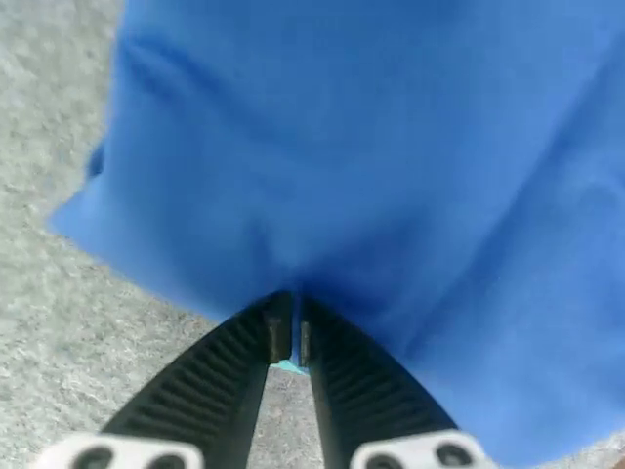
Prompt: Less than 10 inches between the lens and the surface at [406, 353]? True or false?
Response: true

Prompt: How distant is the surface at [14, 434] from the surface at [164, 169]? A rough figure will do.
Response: 6 inches

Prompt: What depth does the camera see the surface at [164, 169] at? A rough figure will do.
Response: 5 inches

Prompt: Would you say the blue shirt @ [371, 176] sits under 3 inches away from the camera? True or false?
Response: false

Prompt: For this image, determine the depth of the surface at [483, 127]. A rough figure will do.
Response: 5 inches

